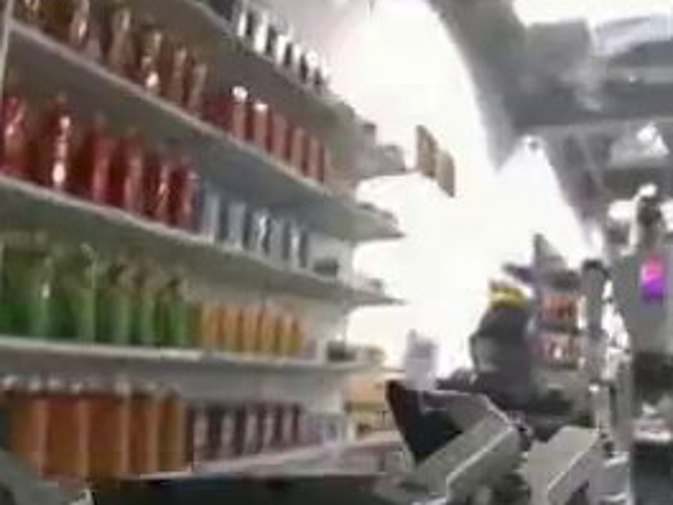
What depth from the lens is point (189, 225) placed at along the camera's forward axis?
2391 millimetres

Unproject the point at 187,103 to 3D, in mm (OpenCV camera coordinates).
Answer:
(-423, -420, 2341)

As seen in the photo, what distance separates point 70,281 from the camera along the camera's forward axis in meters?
1.907

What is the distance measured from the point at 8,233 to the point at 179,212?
2.022ft

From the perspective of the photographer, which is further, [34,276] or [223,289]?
[223,289]

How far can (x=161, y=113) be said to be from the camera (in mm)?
2130

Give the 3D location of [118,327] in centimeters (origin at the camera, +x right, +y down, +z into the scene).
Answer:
(-54.0, 18.7, 204.5)

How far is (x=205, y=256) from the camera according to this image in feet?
8.043

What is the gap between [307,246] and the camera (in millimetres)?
3479

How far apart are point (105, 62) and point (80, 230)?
0.423 meters

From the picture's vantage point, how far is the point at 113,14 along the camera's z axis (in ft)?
6.618

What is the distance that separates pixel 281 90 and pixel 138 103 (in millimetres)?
888

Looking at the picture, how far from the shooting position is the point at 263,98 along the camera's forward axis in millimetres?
2851

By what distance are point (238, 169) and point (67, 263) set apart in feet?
2.768

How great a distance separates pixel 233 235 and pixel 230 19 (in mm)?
709

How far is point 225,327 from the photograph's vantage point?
2.632 m

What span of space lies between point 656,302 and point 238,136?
6.044 ft

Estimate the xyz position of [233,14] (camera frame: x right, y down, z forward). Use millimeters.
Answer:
(-330, -758, 2645)

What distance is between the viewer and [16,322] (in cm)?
175.1
